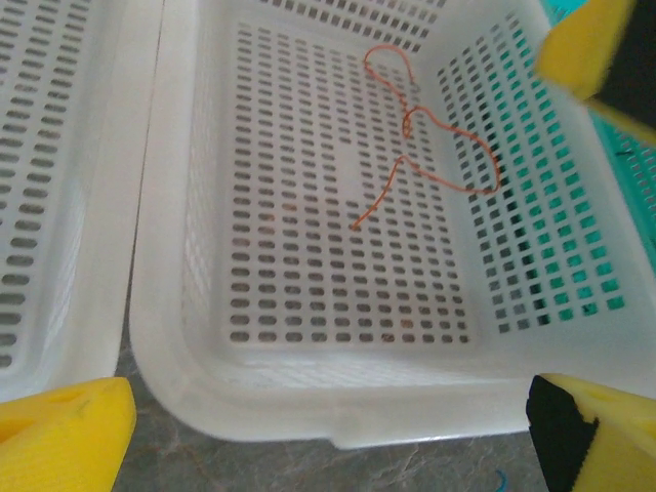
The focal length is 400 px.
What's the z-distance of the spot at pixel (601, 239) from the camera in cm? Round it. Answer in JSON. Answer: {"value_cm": 24}
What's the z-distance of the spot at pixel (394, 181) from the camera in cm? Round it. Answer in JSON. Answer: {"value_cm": 31}
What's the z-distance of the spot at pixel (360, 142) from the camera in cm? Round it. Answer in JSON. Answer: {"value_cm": 32}
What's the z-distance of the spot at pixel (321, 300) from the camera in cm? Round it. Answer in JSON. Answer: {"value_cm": 25}
